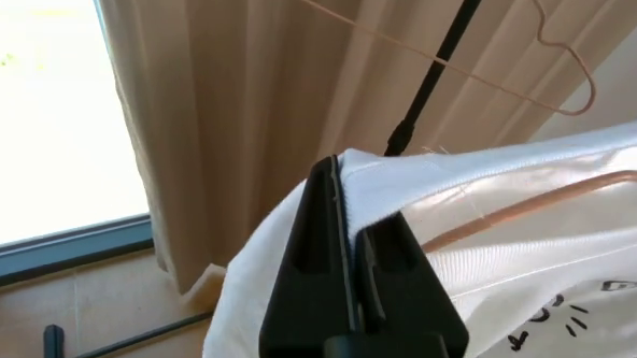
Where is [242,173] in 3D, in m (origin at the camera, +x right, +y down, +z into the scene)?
(-0.176, -0.012, 0.814)

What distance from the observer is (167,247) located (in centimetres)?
90.2

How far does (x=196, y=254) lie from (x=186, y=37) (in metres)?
0.668

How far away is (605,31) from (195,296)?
1489mm

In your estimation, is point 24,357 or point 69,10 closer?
point 69,10

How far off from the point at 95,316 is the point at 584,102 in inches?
69.04

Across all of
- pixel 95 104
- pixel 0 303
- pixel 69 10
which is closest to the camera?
pixel 69 10

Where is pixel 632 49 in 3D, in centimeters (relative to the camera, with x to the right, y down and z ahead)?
(96.6, -39.8, 108.3)

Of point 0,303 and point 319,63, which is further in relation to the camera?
point 0,303

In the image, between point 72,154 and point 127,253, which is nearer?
point 72,154

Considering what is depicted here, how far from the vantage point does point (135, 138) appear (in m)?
0.656

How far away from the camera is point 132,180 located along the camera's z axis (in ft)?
3.560

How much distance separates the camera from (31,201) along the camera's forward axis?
39.03 inches

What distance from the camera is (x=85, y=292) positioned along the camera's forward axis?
3.537ft

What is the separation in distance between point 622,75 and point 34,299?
1950mm

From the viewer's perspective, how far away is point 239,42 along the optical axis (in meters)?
0.581

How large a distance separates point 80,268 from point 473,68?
1319 mm

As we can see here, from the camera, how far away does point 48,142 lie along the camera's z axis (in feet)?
2.880

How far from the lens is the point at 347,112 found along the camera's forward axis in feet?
2.672

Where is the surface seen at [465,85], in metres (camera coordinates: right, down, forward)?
(0.380, -0.242, 0.909)

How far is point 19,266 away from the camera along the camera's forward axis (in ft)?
3.425

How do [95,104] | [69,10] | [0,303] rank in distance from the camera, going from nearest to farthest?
[69,10]
[95,104]
[0,303]

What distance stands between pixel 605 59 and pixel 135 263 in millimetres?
1705
